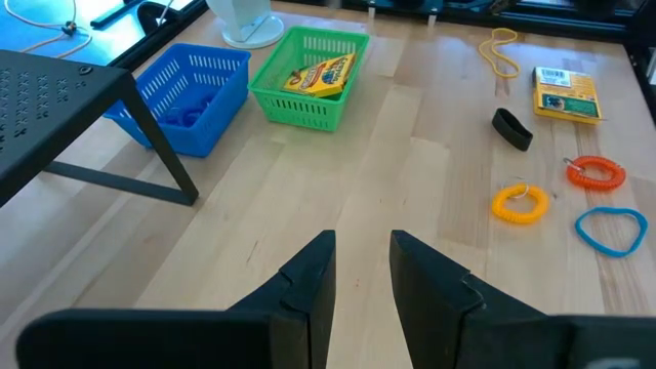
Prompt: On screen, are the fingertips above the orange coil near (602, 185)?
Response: No.

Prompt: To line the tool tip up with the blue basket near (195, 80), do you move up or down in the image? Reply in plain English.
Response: Looks like up.

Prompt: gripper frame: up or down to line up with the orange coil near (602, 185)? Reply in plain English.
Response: Move down.

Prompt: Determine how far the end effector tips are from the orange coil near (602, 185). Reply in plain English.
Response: It measures 35.7 centimeters.

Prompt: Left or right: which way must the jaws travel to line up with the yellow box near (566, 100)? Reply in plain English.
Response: My answer: right.

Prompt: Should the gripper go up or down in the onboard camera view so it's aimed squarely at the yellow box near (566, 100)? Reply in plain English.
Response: It's up.

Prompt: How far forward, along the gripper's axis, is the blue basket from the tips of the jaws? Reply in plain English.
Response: 39.1 centimeters or so.

